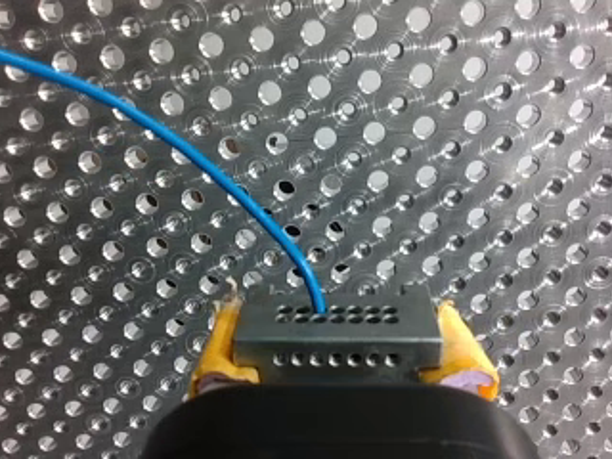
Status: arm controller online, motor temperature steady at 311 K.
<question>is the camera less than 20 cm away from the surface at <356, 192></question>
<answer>nope</answer>
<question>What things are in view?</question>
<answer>Perforated metal surface, blue cable, grey block with holes, yellow pieces, black rounded part</answer>
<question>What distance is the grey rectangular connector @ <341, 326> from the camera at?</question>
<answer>I'd estimate 11.6 cm.</answer>
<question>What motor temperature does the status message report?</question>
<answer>311 K</answer>
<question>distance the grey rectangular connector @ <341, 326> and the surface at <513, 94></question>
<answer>~14.9 cm</answer>
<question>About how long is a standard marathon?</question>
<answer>A standard marathon is about 42.2 kilometres long.</answer>
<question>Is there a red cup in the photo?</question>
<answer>No, there is no red cup in the photo.</answer>
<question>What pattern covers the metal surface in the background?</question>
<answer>It is covered with a regular pattern of round holes.</answer>
